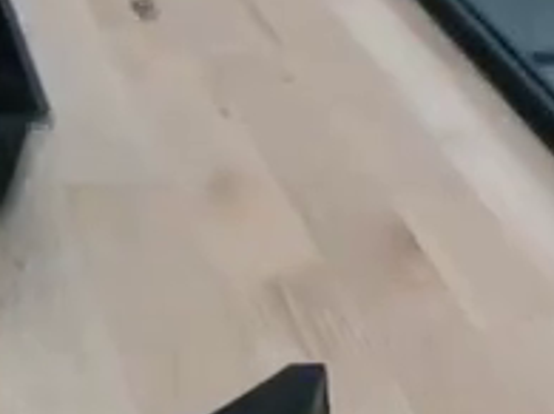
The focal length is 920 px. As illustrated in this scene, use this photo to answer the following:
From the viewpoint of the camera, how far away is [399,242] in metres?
0.411

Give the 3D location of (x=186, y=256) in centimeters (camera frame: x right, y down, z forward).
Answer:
(-3.5, 2.1, 38.3)

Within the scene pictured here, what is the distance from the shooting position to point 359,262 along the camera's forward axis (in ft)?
1.302

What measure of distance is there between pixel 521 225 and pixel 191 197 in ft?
0.513

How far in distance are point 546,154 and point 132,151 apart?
218 mm

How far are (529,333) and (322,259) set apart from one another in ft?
0.309

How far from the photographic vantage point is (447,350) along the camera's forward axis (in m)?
0.363

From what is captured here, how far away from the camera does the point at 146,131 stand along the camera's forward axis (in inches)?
17.52

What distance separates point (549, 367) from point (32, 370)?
196 mm

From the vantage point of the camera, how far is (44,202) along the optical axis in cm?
39.5

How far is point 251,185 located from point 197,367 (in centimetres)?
11.2

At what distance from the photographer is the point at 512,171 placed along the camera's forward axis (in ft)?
1.544

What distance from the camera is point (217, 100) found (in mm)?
474

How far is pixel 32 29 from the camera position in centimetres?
49.8

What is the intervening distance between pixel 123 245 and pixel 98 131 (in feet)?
0.253

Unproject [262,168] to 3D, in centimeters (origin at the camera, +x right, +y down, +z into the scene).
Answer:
(-0.5, -1.8, 43.6)

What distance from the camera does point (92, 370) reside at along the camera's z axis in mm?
331

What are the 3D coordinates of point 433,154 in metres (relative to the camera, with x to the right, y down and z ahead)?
(0.082, -0.027, 0.470)
